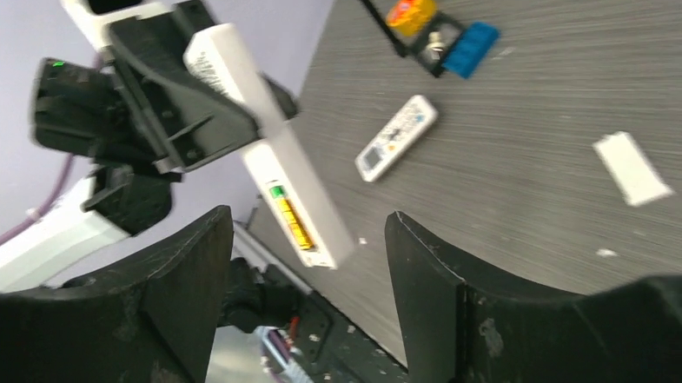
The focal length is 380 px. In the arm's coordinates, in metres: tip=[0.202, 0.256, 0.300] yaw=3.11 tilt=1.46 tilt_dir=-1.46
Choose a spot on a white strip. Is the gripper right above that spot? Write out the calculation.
White strip: at (642, 185)
Where the gripper would land: (581, 304)
Gap right in the image ≈ 0.070 m
Gap up in the image ≈ 0.082 m
Image right, in the arm's axes = (cos(yaw), sin(yaw)) = (cos(3.11), sin(3.11)) = (-1.000, 0.032)
Image up, in the arm's axes = (-sin(yaw), cos(yaw)) = (-0.032, -1.000)
Move = gap right × image right + gap up × image up = 0.070 × (-1.000, 0.032) + 0.082 × (-0.032, -1.000) = (-0.073, -0.080) m
Goal = tip + move = (0.202, 0.256) + (-0.073, -0.080) = (0.129, 0.176) m
Distance to move = √((-0.073)² + (-0.080)²) = 0.108 m
Lined up (within 0.02 m)? 0.108 ≥ 0.02, so no
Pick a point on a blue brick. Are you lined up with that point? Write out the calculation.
Blue brick: at (480, 36)
Where the gripper would land: (581, 304)
Gap right in the image ≈ -0.004 m
Gap up in the image ≈ 0.303 m
Image right, in the arm's axes = (cos(yaw), sin(yaw)) = (cos(3.11), sin(3.11)) = (-1.000, 0.032)
Image up, in the arm's axes = (-sin(yaw), cos(yaw)) = (-0.032, -1.000)
Move = gap right × image right + gap up × image up = -0.004 × (-1.000, 0.032) + 0.303 × (-0.032, -1.000) = (-0.006, -0.303) m
Goal = tip + move = (0.202, 0.256) + (-0.006, -0.303) = (0.196, -0.047) m
Distance to move = √((-0.006)² + (-0.303)²) = 0.303 m
Lined up (within 0.02 m)? 0.303 ≥ 0.02, so no
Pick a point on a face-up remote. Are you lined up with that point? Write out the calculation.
Face-up remote: at (414, 118)
Where the gripper would land: (581, 304)
Gap right in the image ≈ -0.109 m
Gap up in the image ≈ 0.242 m
Image right, in the arm's axes = (cos(yaw), sin(yaw)) = (cos(3.11), sin(3.11)) = (-1.000, 0.032)
Image up, in the arm's axes = (-sin(yaw), cos(yaw)) = (-0.032, -1.000)
Move = gap right × image right + gap up × image up = -0.109 × (-1.000, 0.032) + 0.242 × (-0.032, -1.000) = (0.101, -0.245) m
Goal = tip + move = (0.202, 0.256) + (0.101, -0.245) = (0.303, 0.011) m
Distance to move = √(0.101² + (-0.245)²) = 0.265 m
Lined up (within 0.02 m)? 0.265 ≥ 0.02, so no
